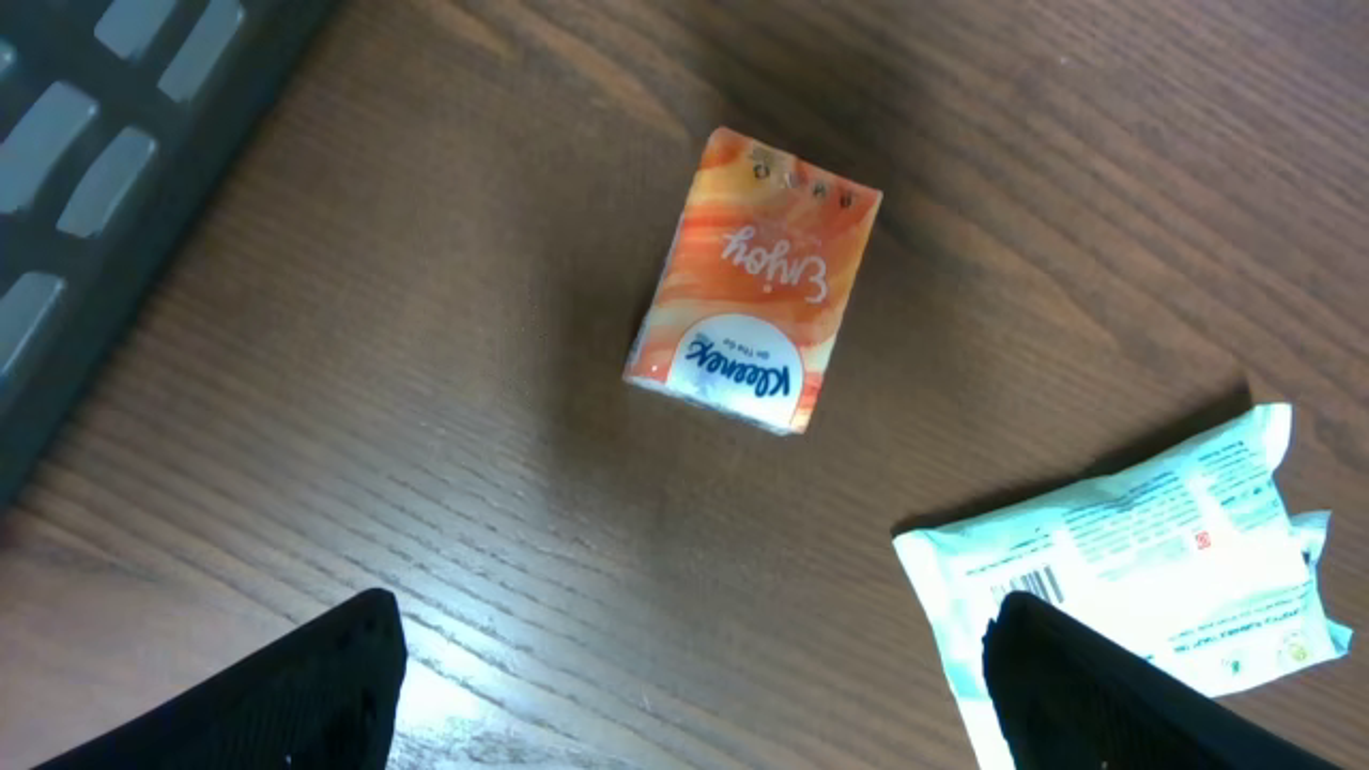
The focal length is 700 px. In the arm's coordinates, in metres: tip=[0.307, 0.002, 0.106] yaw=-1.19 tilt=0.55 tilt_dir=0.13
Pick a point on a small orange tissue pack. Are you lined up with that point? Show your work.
Small orange tissue pack: at (777, 221)
Where the gripper would land: (626, 526)
Offset right in the image: about 0.038 m
Offset up in the image: about 0.087 m
Image right, in the arm's axes = (cos(yaw), sin(yaw)) = (cos(-1.19), sin(-1.19)) = (0.372, -0.928)
Image up, in the arm's axes = (-sin(yaw), cos(yaw)) = (0.928, 0.372)
Move = offset right * image right + offset up * image up = 0.038 * (0.372, -0.928) + 0.087 * (0.928, 0.372) = (0.095, -0.003) m
Target = tip + move = (0.307, 0.002) + (0.095, -0.003) = (0.402, -0.001) m
Length of the move = sqrt(0.095^2 + (-0.003)^2) = 0.095 m
Lined up (within 0.02 m)? 0.095 >= 0.02, so no
